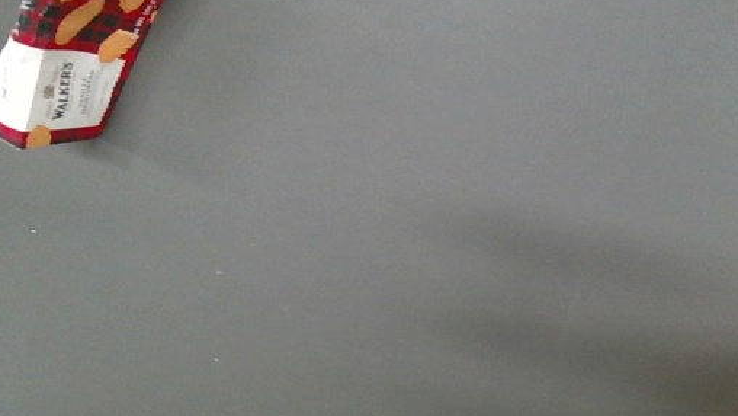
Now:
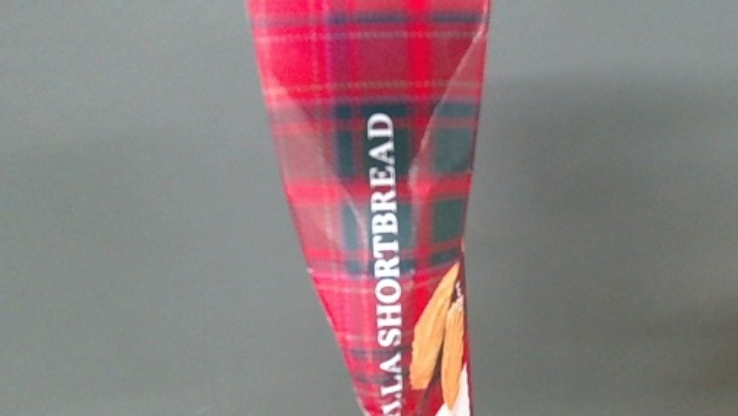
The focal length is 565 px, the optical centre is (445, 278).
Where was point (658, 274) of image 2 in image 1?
[679, 284]
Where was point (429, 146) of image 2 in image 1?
moved
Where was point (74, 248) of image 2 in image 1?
[168, 72]
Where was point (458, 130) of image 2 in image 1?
moved
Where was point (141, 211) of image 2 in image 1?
[245, 60]
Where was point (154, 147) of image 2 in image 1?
[282, 5]
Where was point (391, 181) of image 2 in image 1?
moved
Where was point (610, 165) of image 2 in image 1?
[673, 167]
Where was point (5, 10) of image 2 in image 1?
out of view
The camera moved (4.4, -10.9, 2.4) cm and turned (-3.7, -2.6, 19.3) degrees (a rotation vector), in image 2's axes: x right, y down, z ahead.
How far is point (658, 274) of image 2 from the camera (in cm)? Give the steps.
Same point in image 1: (679, 284)
Lens distortion: small
With the camera's turn undone = (679, 284) rotated by (3.7, 2.6, -19.3) degrees = (693, 164)
Parallax in y = 164 - 274 = -110 px
Pixels from centre = 164 - 278 = -114 px
Depth = (focal length * move down - pixels from centre * move ahead) / parallax = (565 * (-10.9) - (-114) * 2.4) / (-110) = (-6158.5 - (-273.6)) / (-110) = -5884.9 / (-110) = 53.5 cm
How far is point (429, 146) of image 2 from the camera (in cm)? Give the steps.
Same point in image 1: it moved, so can't triangulate
Depth: about 9.6 cm
